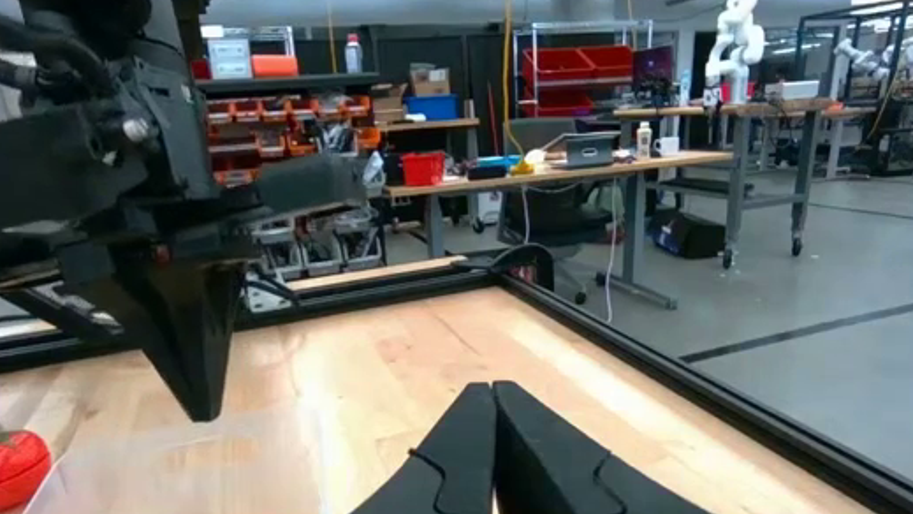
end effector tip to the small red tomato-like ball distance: 414 millimetres.
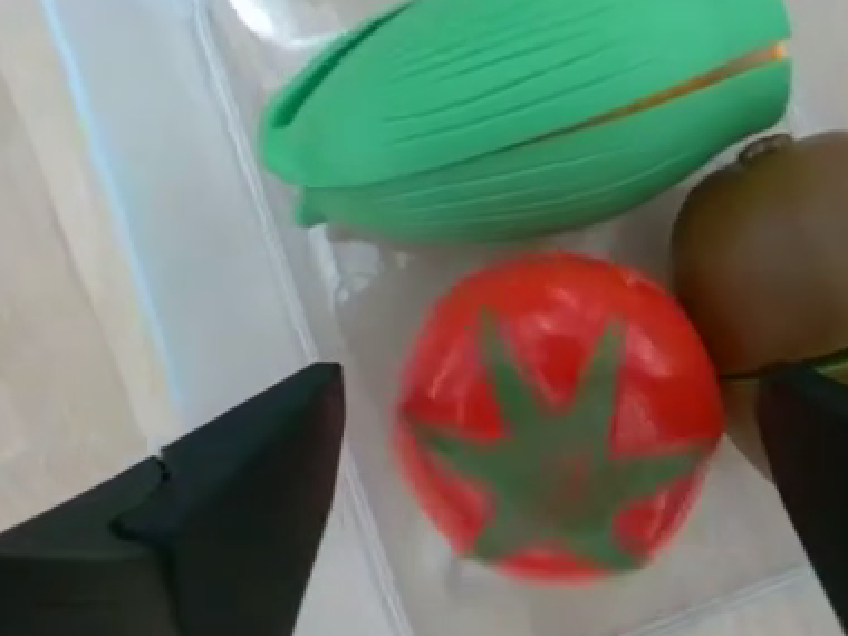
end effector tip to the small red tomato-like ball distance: 5 millimetres.
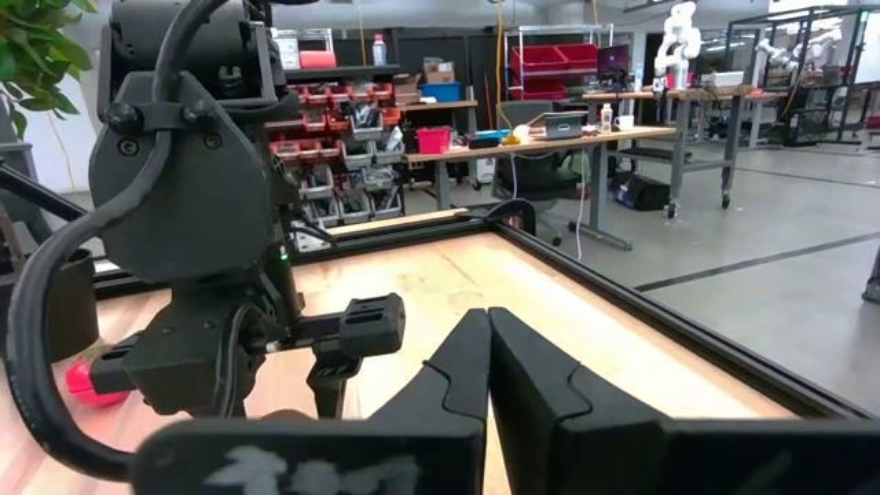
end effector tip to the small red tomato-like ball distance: 426 millimetres.
